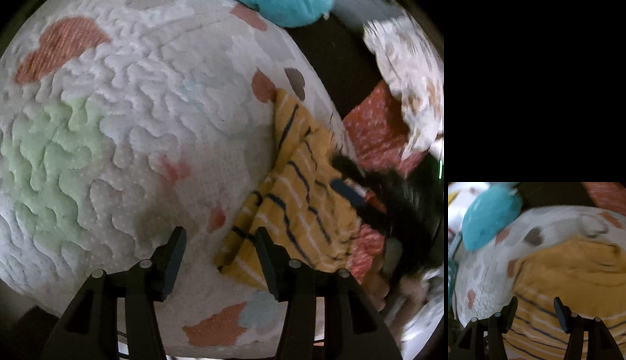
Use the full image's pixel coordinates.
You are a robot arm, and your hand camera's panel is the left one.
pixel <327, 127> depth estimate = 30.9cm
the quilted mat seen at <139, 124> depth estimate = 10.6cm
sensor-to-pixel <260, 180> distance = 17.3cm
